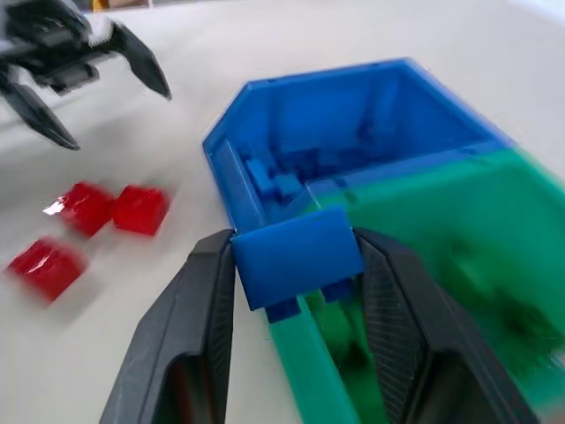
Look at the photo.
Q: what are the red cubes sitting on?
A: the white tabletop
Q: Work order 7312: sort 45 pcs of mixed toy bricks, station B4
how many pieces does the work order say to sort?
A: The work order says to sort 45 pcs.
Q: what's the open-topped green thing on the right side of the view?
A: a green bin
Q: Which is nearest the camera out of pixel 80,203 and the blue block @ 297,256?
A: the blue block @ 297,256
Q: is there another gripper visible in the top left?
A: Yes, a dark gripper is visible at the top left.
